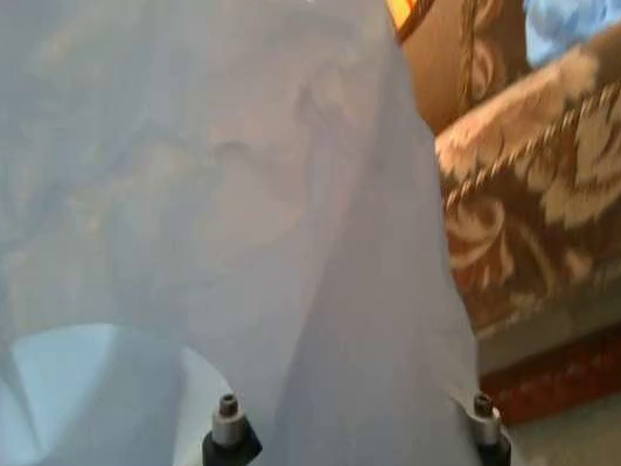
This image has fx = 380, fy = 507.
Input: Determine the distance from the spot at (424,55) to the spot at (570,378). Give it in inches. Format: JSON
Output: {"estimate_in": 40}
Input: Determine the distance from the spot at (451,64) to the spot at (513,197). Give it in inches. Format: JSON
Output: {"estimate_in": 36}
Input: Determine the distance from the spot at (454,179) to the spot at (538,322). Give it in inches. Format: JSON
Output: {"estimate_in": 10}
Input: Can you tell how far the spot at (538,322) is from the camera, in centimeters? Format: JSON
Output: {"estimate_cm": 63}
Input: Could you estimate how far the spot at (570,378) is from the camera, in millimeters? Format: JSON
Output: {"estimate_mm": 631}
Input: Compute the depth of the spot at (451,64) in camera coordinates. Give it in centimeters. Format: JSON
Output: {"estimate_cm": 132}
